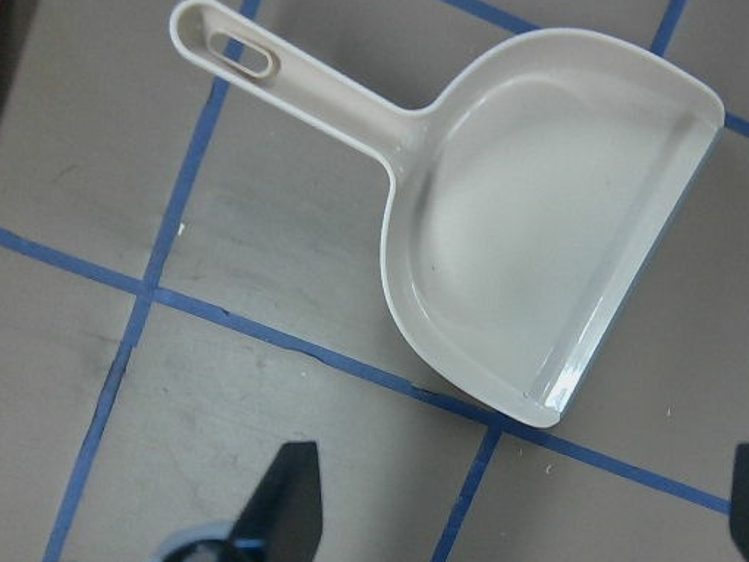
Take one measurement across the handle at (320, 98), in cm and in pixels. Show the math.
Real size ≈ 16.1 cm
Edges: (173, 11), (414, 153)
Size in pixels = √((414 − 173)² + (153 − 11)²) = 280 px
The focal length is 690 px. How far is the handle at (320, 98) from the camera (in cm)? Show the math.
Depth = focal length × real size / size in pixels = 690 × 16.1 / 280 = 39.7 cm
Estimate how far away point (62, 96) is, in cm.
40.9
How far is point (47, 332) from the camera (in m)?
0.427
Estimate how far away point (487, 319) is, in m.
0.436
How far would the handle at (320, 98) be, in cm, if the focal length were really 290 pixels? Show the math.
Depth = focal length × real size / size in pixels = 290 × 16.1 / 280 = 16.7 cm
